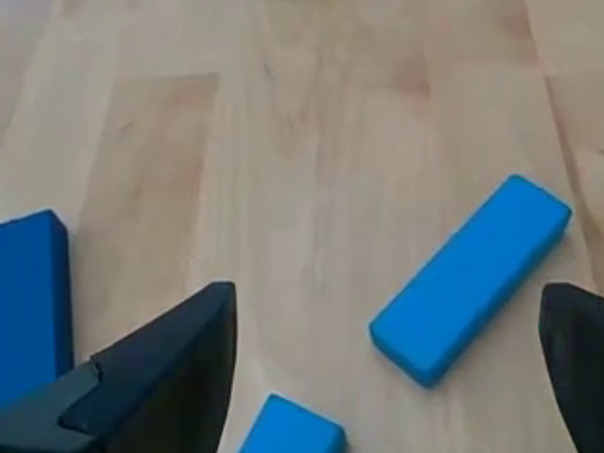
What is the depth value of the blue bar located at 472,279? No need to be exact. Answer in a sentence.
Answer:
Along the camera's viewing axis, the blue bar located at 472,279 is 191mm out.
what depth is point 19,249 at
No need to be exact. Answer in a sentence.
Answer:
The range from the camera to point 19,249 is 225mm.
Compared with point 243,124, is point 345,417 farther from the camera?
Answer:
Nope
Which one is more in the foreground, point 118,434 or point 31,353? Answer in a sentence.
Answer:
For point 118,434 versus point 31,353, closer to the camera is point 118,434.
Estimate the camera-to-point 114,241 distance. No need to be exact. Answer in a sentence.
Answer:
Seen from the camera, point 114,241 lies at a depth of 238mm.
